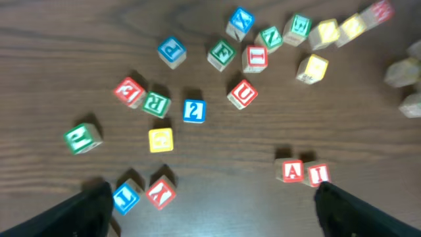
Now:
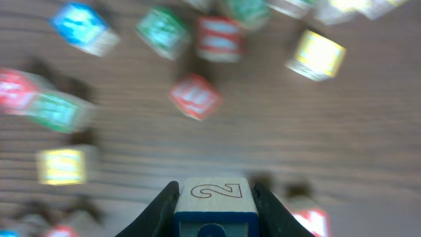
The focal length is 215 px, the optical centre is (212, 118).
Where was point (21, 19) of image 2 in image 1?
[127, 46]
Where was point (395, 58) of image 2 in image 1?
[360, 72]
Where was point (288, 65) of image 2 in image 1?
[298, 76]
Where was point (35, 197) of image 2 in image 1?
[133, 166]
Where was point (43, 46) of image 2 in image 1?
[141, 63]
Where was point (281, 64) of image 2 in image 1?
[293, 76]
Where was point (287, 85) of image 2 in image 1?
[298, 89]
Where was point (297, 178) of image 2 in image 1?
[308, 149]
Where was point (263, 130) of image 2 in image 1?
[285, 118]
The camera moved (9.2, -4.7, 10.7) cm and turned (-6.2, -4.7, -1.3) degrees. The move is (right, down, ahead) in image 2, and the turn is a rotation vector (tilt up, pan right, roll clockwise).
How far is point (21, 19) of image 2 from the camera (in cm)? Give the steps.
Match in image 1: (127, 46)
Lens distortion: small
Corrected for the turn = (127, 46) rotated by (6.2, 4.7, 1.3) degrees = (146, 20)
Shift in x = 146 - 21 = 125 px
Pixels from centre = 146 - 212 = -66 px
Depth = (focal length * move right - pixels from centre * move ahead) / shift = (215 * 9.2 - (-66) * 10.7) / 125 = (1978 - (-706.2)) / 125 = 2684.2 / 125 = 21.5 cm
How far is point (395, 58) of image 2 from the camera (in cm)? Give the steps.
Match in image 1: (360, 72)
Lens distortion: small
Corrected for the turn = (360, 72) rotated by (6.2, 4.7, 1.3) degrees = (394, 47)
Shift in y = 47 - 58 = -11 px
Pixels from centre = 47 - 118 = -71 px
Depth = (focal length * move down - pixels from centre * move ahead) / shift = (215 * (-4.7) - (-71) * 10.7) / (-11) = (-1010.5 - (-759.7)) / (-11) = -250.8 / (-11) = 22.8 cm
